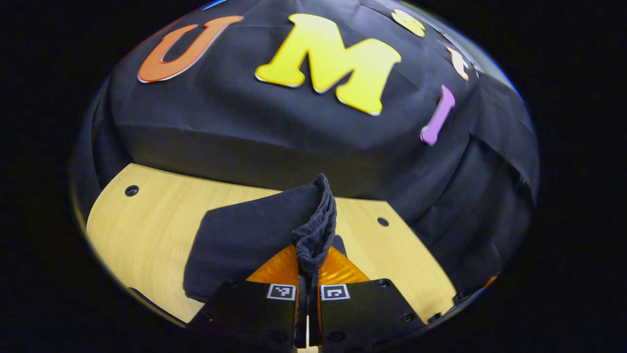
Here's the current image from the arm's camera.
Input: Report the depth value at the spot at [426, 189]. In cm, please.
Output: 71.7
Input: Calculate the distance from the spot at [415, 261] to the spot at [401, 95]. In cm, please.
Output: 65.0
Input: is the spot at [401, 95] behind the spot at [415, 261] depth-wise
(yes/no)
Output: No
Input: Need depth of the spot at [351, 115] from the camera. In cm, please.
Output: 37.3
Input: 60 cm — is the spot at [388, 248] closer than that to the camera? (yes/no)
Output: Yes
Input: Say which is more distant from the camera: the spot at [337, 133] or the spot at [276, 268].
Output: spot at [337, 133]
